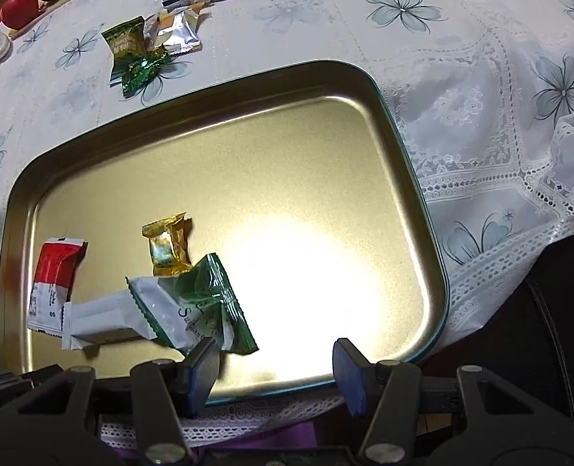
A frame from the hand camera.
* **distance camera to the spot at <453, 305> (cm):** 20.8
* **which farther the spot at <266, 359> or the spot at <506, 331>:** spot at <266, 359>
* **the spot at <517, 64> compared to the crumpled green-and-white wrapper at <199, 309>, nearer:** crumpled green-and-white wrapper at <199, 309>
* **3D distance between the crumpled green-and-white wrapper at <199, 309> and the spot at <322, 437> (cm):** 10.3
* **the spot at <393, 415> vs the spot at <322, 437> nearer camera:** spot at <393, 415>
